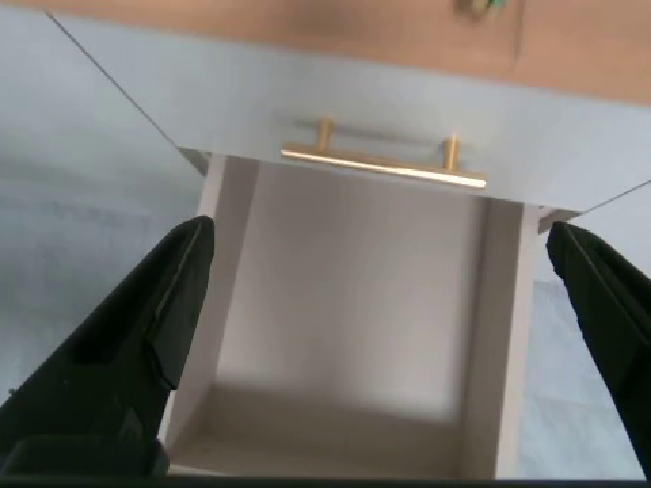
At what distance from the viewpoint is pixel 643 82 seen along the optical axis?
0.17 metres

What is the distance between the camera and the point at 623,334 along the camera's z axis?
8.7 cm

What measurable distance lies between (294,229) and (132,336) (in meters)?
0.48

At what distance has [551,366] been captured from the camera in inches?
32.65

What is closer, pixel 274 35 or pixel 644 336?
pixel 644 336

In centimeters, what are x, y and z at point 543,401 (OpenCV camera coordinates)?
(41.8, 30.4, 82.5)

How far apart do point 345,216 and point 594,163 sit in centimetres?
32.4

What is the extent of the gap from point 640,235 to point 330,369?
0.37 meters

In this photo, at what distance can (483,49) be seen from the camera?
0.583ft

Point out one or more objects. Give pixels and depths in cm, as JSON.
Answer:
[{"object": "open drawer", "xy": [231, 338], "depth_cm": 56.0}, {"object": "gold handle", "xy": [381, 160], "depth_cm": 30.4}]

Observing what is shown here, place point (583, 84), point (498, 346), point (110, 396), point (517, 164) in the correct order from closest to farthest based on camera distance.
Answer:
point (110, 396) < point (583, 84) < point (517, 164) < point (498, 346)

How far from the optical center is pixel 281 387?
550 mm

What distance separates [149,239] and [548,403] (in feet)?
2.81

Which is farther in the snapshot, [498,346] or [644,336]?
[498,346]

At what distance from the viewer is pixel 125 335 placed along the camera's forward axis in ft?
0.27

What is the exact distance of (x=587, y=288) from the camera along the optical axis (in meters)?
0.10

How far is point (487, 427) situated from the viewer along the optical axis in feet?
1.40

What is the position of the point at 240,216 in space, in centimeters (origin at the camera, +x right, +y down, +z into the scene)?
(-9.9, -3.3, 52.8)
